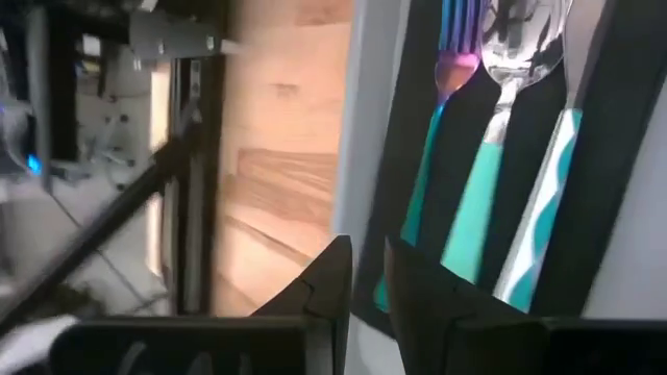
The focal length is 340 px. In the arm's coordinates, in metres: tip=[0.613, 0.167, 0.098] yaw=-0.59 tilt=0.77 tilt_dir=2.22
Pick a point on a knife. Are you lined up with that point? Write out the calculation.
Knife: at (543, 198)
Going straight down, the gripper lands at: (467, 210)
Gap right in the picture ~ 0.033 m
Gap up in the picture ~ 0.010 m
Picture right, in the arm's axes = (cos(yaw), sin(yaw)) = (cos(-0.59), sin(-0.59)) = (0.831, -0.556)
Picture up, in the arm's axes = (-sin(yaw), cos(yaw)) = (0.556, 0.831)
Move = gap right * picture right + gap up * picture up = 0.033 * (0.831, -0.556) + 0.010 * (0.556, 0.831) = (0.033, -0.010) m
Target = tip + move = (0.613, 0.167) + (0.033, -0.010) = (0.646, 0.157) m
Distance to move = sqrt(0.033**2 + (-0.010)**2) = 0.034 m
Lined up (within 0.02 m)? 0.034 >= 0.02, so no
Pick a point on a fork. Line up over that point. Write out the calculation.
Fork: at (446, 63)
Going straight down, the gripper lands at: (467, 210)
Gap right in the picture ~ -0.019 m
Gap up in the picture ~ 0.077 m
Picture right, in the arm's axes = (cos(yaw), sin(yaw)) = (cos(-0.59), sin(-0.59)) = (0.831, -0.556)
Picture up, in the arm's axes = (-sin(yaw), cos(yaw)) = (0.556, 0.831)
Move = gap right * picture right + gap up * picture up = -0.019 * (0.831, -0.556) + 0.077 * (0.556, 0.831) = (0.027, 0.075) m
Target = tip + move = (0.613, 0.167) + (0.027, 0.075) = (0.640, 0.242) m
Distance to move = sqrt(0.027**2 + 0.075**2) = 0.080 m
Lined up before the move (within 0.02 m)? 0.080 >= 0.02, so no
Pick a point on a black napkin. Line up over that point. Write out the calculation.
Black napkin: at (599, 135)
Going straight down, the gripper lands at: (467, 210)
Gap right in the picture ~ 0.050 m
Gap up in the picture ~ 0.037 m
Picture right, in the arm's axes = (cos(yaw), sin(yaw)) = (cos(-0.59), sin(-0.59)) = (0.831, -0.556)
Picture up, in the arm's axes = (-sin(yaw), cos(yaw)) = (0.556, 0.831)
Move = gap right * picture right + gap up * picture up = 0.050 * (0.831, -0.556) + 0.037 * (0.556, 0.831) = (0.062, 0.003) m
Target = tip + move = (0.613, 0.167) + (0.062, 0.003) = (0.675, 0.170) m
Distance to move = sqrt(0.062**2 + 0.003**2) = 0.062 m
Lined up before the move (within 0.02 m)? 0.062 >= 0.02, so no
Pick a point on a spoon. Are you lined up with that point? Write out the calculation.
Spoon: at (513, 42)
Going straight down, the gripper lands at: (467, 210)
Gap right in the picture ~ 0.013 m
Gap up in the picture ~ 0.082 m
Picture right, in the arm's axes = (cos(yaw), sin(yaw)) = (cos(-0.59), sin(-0.59)) = (0.831, -0.556)
Picture up, in the arm's axes = (-sin(yaw), cos(yaw)) = (0.556, 0.831)
Move = gap right * picture right + gap up * picture up = 0.013 * (0.831, -0.556) + 0.082 * (0.556, 0.831) = (0.056, 0.061) m
Target = tip + move = (0.613, 0.167) + (0.056, 0.061) = (0.669, 0.228) m
Distance to move = sqrt(0.056**2 + 0.061**2) = 0.083 m
Lined up (within 0.02 m)? 0.083 >= 0.02, so no
